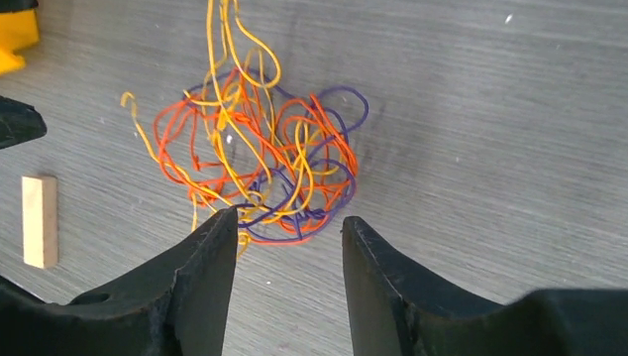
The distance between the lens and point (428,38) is 9 in.
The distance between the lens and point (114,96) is 12 in.
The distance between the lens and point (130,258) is 13 in.
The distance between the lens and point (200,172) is 11 in.
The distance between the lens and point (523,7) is 8 in.
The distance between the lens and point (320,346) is 11 in.
